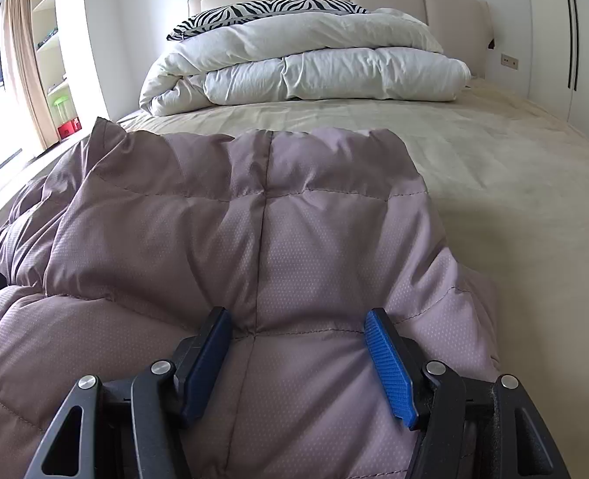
Q: I'd like to know which is nearer the camera: the spot at (x=203, y=105) or the spot at (x=455, y=281).
A: The spot at (x=455, y=281).
Q: Which of the spot at (x=235, y=346) and the spot at (x=329, y=168) is at the greater distance from the camera?
A: The spot at (x=329, y=168).
Q: So how far away from us is the folded white duvet located at (x=306, y=67) in this picture? If it isn't there, say none.
A: 57.1 cm.
